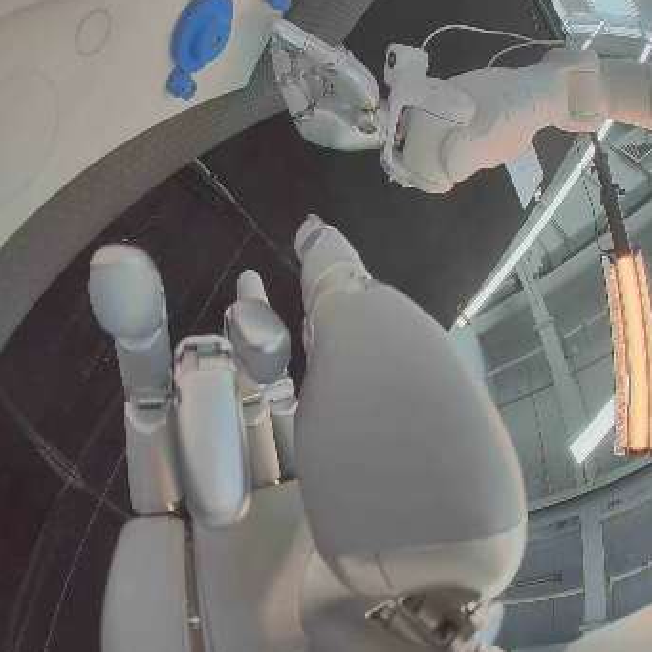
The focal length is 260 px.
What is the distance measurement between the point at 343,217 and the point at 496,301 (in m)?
2.53

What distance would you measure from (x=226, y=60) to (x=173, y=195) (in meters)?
0.61

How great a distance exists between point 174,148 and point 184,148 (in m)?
0.02

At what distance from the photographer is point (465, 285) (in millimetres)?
1060

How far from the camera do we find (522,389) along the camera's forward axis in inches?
87.31

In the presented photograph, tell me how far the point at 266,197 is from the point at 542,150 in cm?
122.2

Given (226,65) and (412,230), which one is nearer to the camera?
(226,65)

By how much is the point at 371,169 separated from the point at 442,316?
614 mm

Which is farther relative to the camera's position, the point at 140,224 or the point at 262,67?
the point at 140,224

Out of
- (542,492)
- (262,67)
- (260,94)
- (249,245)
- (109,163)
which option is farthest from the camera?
(542,492)

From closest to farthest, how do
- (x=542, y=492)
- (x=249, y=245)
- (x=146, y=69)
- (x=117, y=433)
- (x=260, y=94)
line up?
(x=146, y=69)
(x=260, y=94)
(x=117, y=433)
(x=249, y=245)
(x=542, y=492)

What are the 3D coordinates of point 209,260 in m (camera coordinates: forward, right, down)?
(0.777, -0.378, -0.168)

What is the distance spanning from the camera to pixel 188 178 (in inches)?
28.63

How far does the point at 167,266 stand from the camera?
2.200 ft

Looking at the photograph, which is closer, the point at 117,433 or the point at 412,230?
the point at 117,433

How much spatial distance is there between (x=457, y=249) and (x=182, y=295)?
41.18 inches

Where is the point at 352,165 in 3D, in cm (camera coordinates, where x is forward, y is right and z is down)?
(84.6, 9.5, -45.6)

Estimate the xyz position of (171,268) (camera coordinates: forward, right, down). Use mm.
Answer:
(679, -459, -136)

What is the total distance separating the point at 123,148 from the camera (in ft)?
0.52

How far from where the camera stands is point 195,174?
29.59 inches

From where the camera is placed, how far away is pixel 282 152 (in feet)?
2.62

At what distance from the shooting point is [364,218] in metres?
0.93

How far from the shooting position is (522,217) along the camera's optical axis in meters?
0.94
